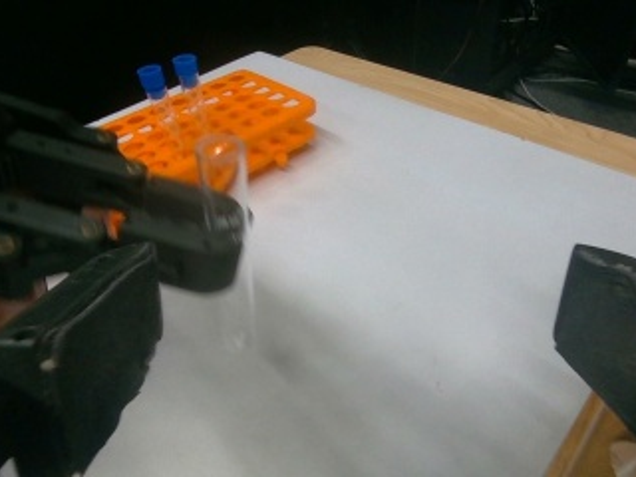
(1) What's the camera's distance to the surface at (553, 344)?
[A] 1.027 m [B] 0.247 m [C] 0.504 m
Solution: [B] 0.247 m
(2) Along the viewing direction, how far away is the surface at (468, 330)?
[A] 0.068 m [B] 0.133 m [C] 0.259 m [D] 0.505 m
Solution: [C] 0.259 m
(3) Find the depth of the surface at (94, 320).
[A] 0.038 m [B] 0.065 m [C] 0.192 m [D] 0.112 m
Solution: [B] 0.065 m
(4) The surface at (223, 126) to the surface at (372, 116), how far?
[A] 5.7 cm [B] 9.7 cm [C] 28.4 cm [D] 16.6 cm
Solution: [D] 16.6 cm
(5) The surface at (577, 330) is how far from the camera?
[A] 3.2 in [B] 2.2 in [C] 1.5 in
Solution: [A] 3.2 in
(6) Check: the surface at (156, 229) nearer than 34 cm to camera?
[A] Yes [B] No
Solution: [A] Yes
